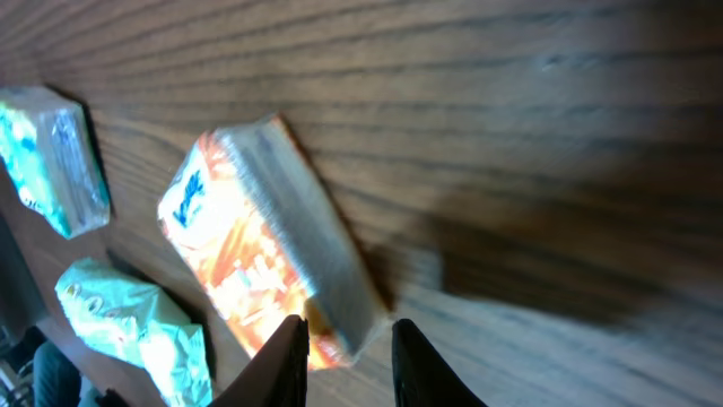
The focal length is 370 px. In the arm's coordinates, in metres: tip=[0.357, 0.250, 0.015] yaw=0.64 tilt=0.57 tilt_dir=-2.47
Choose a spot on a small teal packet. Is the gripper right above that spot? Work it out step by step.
Small teal packet: pixel (46, 152)
Going straight down, the gripper lands at: (398, 288)
Gap right in the image ≈ -0.187 m
Gap up in the image ≈ 0.016 m
Image right, in the arm's axes = (cos(yaw), sin(yaw)) = (cos(0.64), sin(0.64)) = (0.802, 0.597)
Image up, in the arm's axes = (-sin(yaw), cos(yaw)) = (-0.597, 0.802)
Move = gap right × image right + gap up × image up = -0.187 × (0.802, 0.597) + 0.016 × (-0.597, 0.802) = (-0.160, -0.099) m
Goal = tip + move = (0.357, 0.250) + (-0.160, -0.099) = (0.197, 0.151) m
Distance to move = √((-0.160)² + (-0.099)²) = 0.188 m
Lined up (within 0.02 m)? 0.188 ≥ 0.02, so no
